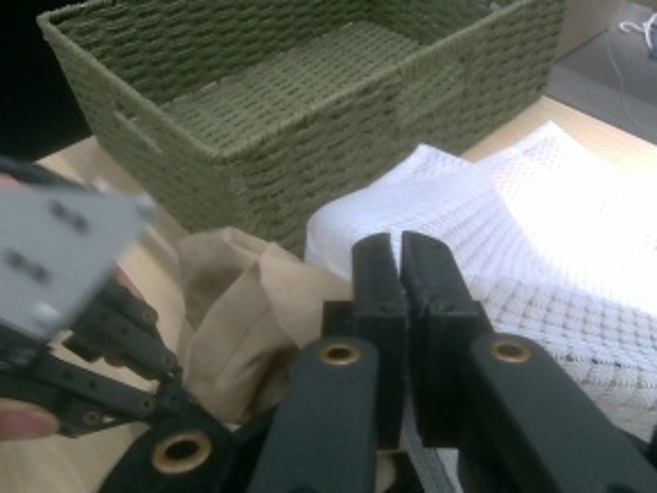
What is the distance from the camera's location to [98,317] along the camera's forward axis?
0.21m

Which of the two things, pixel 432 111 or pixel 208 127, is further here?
pixel 208 127

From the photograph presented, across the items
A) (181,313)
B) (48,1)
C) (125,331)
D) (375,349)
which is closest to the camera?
(375,349)

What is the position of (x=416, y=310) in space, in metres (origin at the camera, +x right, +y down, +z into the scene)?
(0.015, 0.011, 0.084)

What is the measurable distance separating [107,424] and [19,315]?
0.280 feet

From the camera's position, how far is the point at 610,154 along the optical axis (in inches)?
16.68

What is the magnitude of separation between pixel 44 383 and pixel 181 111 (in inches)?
14.14

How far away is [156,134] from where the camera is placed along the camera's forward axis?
320 millimetres

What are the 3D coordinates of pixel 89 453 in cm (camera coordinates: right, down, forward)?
(-13.5, 11.7, 28.3)

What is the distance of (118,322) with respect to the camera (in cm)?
21.6

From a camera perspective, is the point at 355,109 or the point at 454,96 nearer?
the point at 355,109

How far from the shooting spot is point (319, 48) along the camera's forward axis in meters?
0.56

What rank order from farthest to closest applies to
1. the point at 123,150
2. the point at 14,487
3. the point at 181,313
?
the point at 123,150 > the point at 181,313 > the point at 14,487

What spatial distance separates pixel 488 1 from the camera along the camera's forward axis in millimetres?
487

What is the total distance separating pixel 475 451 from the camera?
7.3 centimetres

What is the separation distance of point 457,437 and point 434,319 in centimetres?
2.1

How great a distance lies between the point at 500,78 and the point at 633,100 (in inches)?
56.06

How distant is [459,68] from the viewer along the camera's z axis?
1.202 ft

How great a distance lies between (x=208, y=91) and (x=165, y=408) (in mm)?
374

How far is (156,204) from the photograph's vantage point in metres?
0.42

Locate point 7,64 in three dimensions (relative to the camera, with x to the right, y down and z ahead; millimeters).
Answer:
(-367, -209, 574)

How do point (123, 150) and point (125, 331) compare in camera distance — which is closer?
point (125, 331)

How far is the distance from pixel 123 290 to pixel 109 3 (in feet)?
1.01
